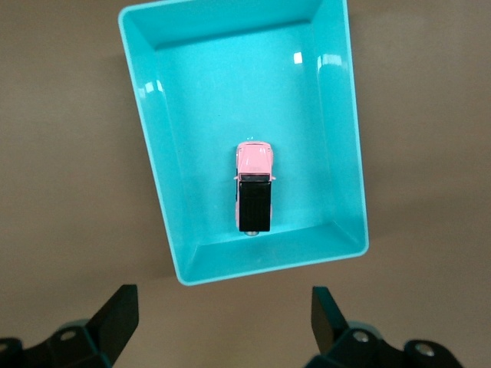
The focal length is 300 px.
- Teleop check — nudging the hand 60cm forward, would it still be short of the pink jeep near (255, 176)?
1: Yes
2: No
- 2
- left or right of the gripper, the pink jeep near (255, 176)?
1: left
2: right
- 2
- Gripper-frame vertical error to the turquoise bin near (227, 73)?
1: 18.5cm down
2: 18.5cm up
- 2
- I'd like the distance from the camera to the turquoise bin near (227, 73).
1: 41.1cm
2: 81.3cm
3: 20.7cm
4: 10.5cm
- 1
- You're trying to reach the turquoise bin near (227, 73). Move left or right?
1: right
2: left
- 2
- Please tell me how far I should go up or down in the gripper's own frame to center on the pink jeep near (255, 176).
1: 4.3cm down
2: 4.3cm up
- 2
